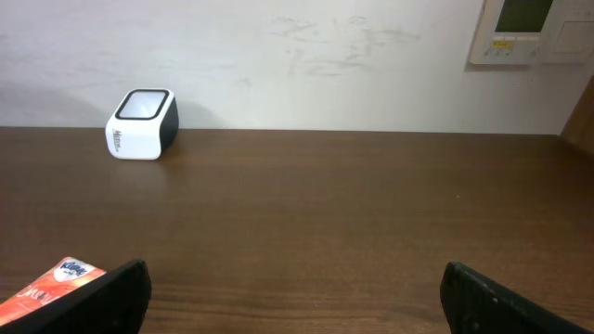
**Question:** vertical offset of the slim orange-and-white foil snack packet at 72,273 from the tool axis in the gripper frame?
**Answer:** down 0.128 meters

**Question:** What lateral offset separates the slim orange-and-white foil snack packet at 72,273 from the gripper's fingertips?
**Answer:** left 0.200 meters

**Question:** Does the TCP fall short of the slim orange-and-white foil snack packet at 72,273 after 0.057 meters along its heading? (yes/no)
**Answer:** yes

